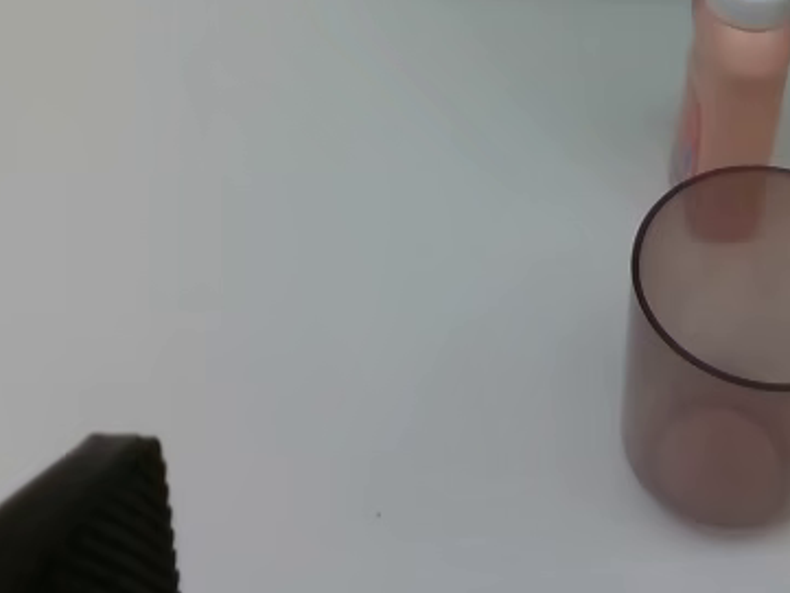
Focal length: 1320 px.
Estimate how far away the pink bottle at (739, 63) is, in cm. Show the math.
True span ~ 3.1 cm
Edge pixels: (691, 57), (786, 70)
Apparent span = sqrt((786 - 691)**2 + (70 - 57)**2) = 96 px
Depth = focal length * true span / apparent span = 1320 * 3.1 / 96 = 42.6 cm
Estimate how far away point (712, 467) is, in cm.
36.7
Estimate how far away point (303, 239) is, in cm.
47.3
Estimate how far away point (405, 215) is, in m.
0.48
